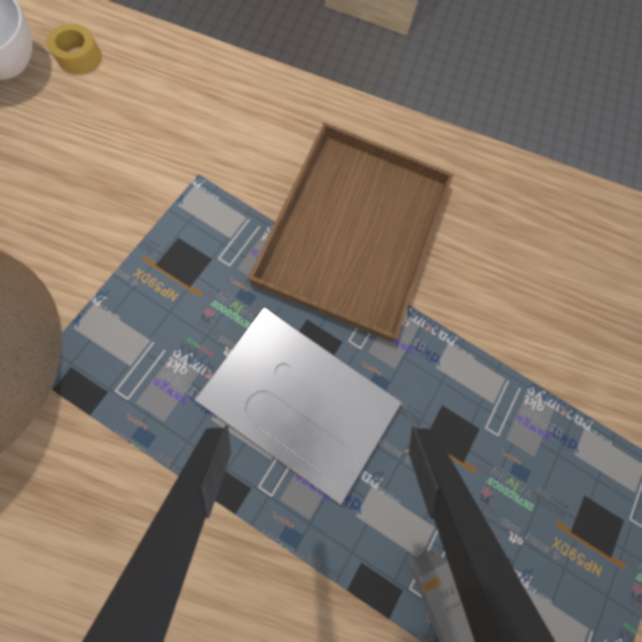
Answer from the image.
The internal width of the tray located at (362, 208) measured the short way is 15 cm.
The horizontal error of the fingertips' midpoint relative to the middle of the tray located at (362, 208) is 21 cm.
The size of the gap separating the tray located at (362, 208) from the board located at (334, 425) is 2 cm.
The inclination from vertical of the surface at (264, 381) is 90°.
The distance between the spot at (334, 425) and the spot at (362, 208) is 24 cm.
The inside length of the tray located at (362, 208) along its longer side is 20 cm.
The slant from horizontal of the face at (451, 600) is 0°.
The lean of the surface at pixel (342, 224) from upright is 90°.
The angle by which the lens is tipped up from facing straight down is 14°.
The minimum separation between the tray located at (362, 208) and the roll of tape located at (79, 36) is 28 cm.
